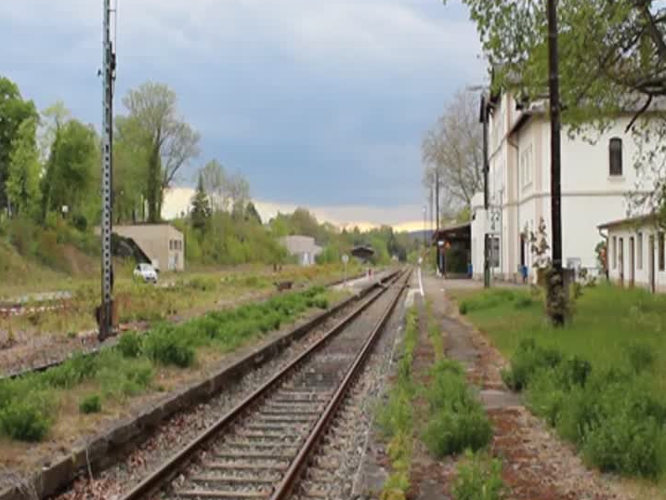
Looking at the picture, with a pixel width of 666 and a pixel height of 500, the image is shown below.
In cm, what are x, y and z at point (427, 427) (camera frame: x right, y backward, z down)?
(99, -897, 186)

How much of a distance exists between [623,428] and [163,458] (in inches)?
186

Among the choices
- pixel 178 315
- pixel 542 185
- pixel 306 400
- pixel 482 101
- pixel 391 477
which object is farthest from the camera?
pixel 482 101

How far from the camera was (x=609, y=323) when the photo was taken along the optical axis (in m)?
19.5

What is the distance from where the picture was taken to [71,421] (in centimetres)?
979

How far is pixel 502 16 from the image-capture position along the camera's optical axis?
18873mm

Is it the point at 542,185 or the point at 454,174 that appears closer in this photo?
the point at 542,185

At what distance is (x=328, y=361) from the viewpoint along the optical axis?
18398 mm

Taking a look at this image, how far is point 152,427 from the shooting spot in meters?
10.5

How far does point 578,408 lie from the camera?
8.99 m

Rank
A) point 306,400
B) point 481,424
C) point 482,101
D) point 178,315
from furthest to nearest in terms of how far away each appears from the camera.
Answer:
point 482,101, point 178,315, point 306,400, point 481,424

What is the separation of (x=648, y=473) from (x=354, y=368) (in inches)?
355

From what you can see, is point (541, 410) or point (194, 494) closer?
point (194, 494)

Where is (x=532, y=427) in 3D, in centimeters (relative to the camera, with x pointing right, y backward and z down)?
(230, -996, 204)

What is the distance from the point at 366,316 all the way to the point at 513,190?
86.3 feet

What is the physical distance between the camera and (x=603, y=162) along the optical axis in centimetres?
4432

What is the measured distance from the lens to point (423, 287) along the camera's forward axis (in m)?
56.5

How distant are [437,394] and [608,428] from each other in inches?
122

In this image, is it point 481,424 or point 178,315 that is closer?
point 481,424

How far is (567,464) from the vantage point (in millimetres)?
8120

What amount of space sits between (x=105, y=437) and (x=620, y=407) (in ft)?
17.3

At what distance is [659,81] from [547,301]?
210 inches

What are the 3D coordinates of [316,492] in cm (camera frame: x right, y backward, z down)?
(-16, -807, 229)
